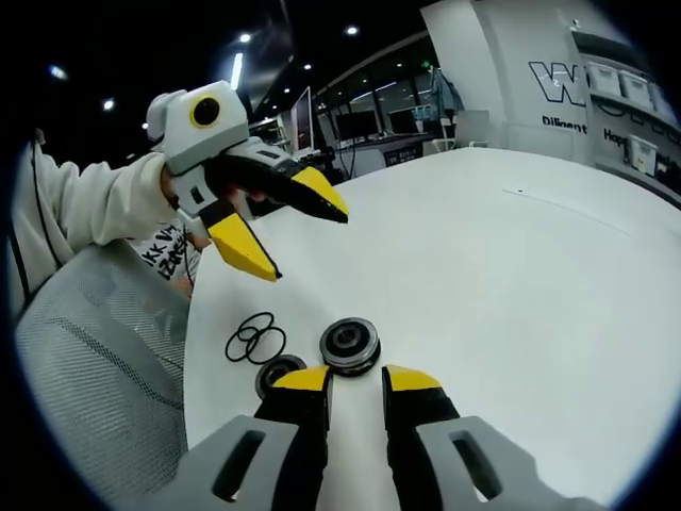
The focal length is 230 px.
1. So how far away from us is the spot at column 260, row 290 in this picture in inches?
10.6
2. depth of the spot at column 283, row 175
(Unit: inches)
5.5
3. Distance from camera to the spot at column 414, row 310: does it exceed 4.7 inches?
yes
4. Can you see whether the spot at column 310, row 335 or the spot at column 465, row 138 is farther from the camera?
spot at column 465, row 138
5. What's the z-distance of the spot at column 399, row 335 from the camera in inches?
6.4
6. The spot at column 465, row 138 and the spot at column 283, row 175: distance in inches?
100.8
7. Would you say the spot at column 350, row 85 lies more than 300 inches from where the camera is?
no
